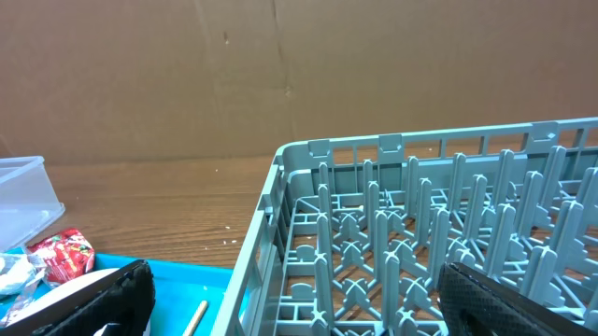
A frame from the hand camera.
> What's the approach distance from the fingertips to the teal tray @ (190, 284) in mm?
Approximately 183 millimetres.
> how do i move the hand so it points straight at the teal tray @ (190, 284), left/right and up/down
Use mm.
Translate 121 millimetres to the left and 191 millimetres down.
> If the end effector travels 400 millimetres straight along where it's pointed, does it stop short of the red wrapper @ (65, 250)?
no
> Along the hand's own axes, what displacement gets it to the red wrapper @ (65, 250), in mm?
Using the gripper's own axes, the move from the fingertips to the red wrapper @ (65, 250) is 293 millimetres to the left, 183 millimetres down and 227 millimetres forward.
